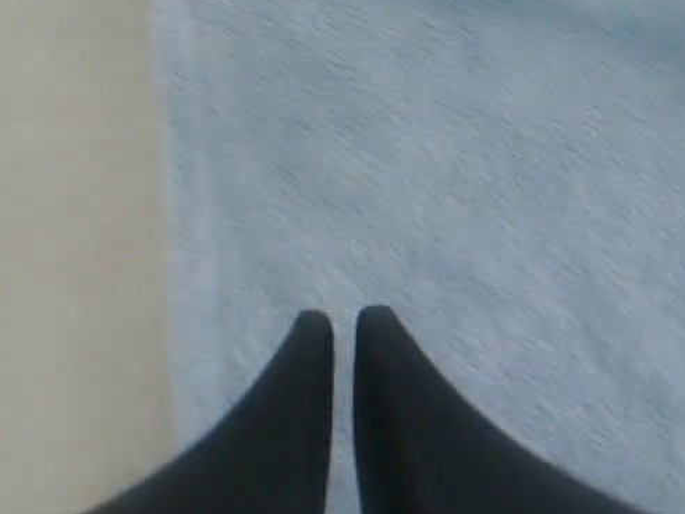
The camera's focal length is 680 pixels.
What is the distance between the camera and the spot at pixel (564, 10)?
Somewhere near 27.6 cm.
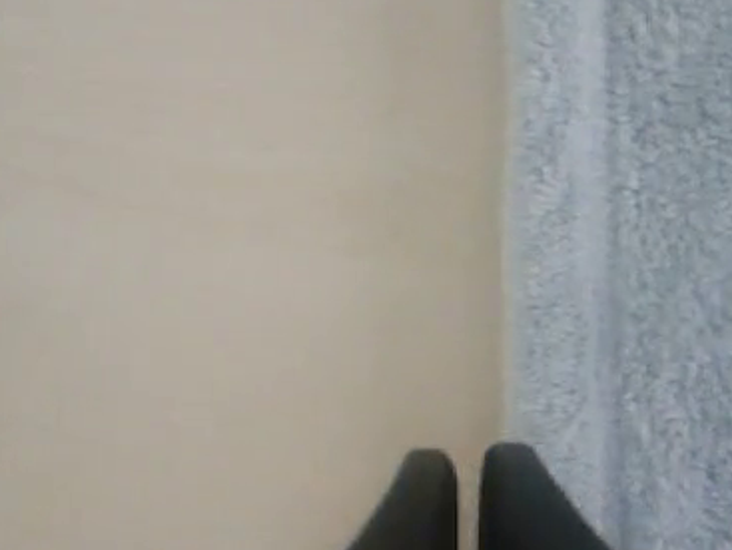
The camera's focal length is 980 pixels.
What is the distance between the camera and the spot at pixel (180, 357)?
Somewhere near 20.9 cm.
